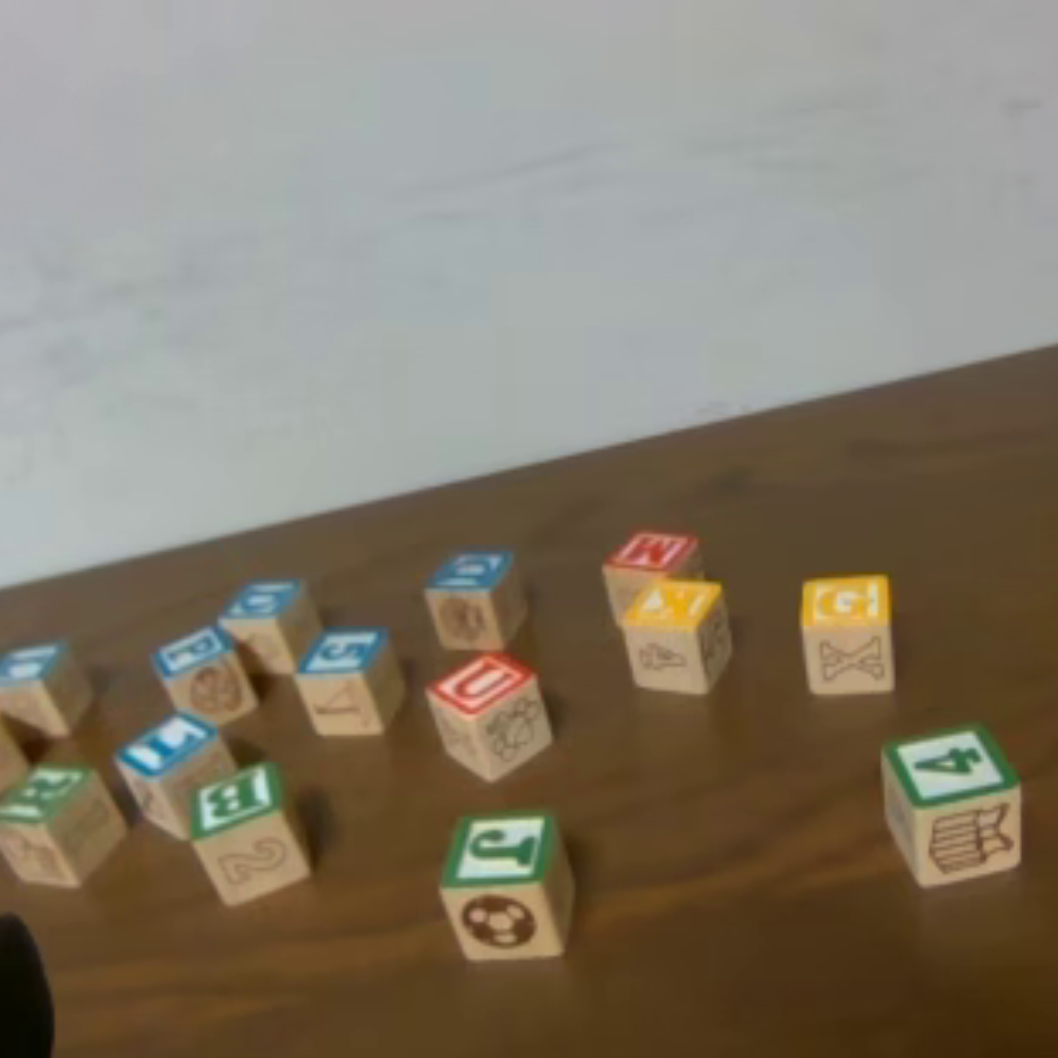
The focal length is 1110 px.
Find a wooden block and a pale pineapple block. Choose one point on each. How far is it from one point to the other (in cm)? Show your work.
Wooden block: pixel (488, 702), depth ≈ 38.3 cm
Pale pineapple block: pixel (246, 835), depth ≈ 35.7 cm
Difference across the image ≈ 8.6 cm
Depth difference = 38.3 - 35.7 = 2.6 cm
Distance = sqrt(difference across the image^2 + depth difference^2) = sqrt(8.6^2 + 2.6^2) = 9.0 cm
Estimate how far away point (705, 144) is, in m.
0.55
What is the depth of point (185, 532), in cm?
63.0
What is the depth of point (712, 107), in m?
0.55
